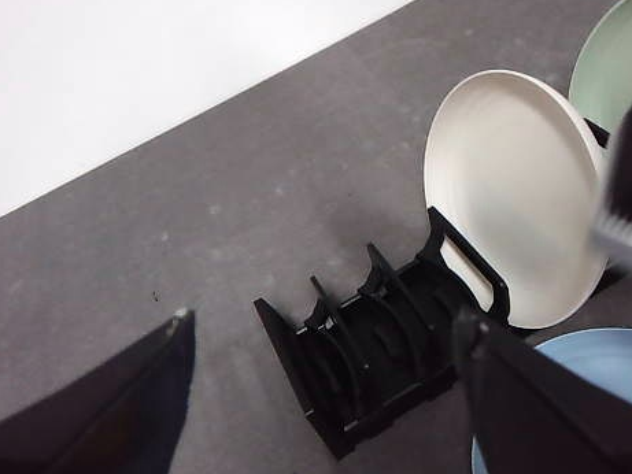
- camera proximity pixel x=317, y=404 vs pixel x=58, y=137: Pixel x=317, y=404.
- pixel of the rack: x=370, y=354
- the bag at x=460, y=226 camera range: Not found.
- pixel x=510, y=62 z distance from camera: 73.8 centimetres.
